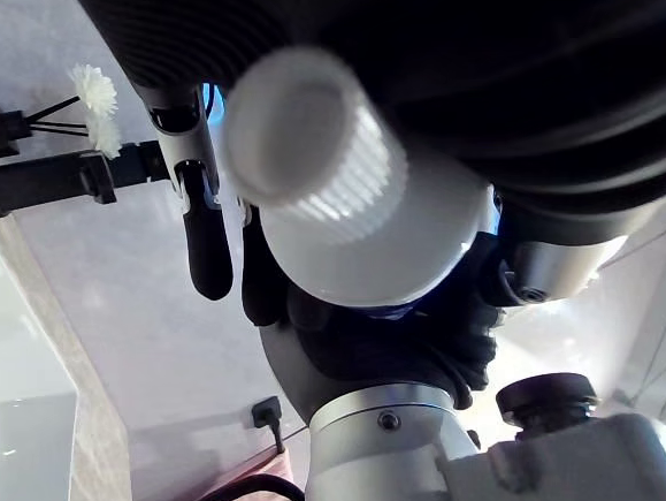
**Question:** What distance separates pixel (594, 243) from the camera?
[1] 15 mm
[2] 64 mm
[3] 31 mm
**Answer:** 2

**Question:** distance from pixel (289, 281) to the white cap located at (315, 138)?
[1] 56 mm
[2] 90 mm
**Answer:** 2

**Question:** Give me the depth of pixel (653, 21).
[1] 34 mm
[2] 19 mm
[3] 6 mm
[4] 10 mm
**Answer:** 1

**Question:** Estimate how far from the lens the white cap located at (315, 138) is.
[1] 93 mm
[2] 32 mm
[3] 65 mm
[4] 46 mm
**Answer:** 4

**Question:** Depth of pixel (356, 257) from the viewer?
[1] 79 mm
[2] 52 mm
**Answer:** 1

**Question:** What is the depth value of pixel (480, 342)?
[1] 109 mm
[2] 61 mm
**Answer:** 1

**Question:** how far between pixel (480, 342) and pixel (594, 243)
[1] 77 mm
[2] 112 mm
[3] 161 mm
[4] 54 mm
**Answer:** 4

